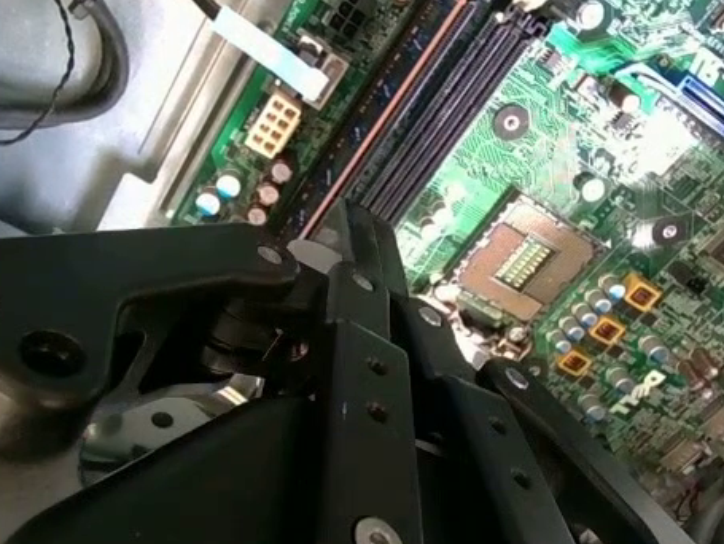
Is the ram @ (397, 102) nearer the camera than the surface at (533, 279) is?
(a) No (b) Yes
b
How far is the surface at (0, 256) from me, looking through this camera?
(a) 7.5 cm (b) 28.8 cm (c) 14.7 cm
a
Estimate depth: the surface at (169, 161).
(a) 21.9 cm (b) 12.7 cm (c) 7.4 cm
a
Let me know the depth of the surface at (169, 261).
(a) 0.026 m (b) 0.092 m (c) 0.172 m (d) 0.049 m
b
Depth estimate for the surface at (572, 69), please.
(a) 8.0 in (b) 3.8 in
a
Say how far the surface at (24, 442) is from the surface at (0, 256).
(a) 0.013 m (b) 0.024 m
b
